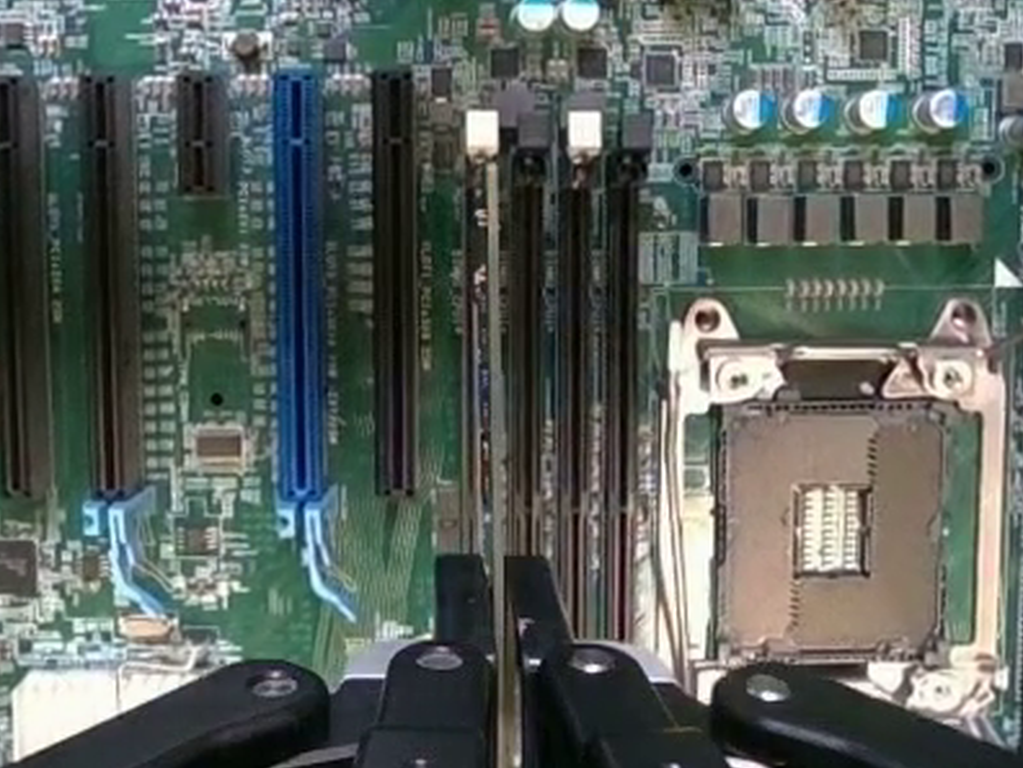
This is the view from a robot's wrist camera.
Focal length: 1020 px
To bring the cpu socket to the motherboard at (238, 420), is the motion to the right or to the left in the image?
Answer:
left
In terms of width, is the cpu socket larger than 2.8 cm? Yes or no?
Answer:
yes
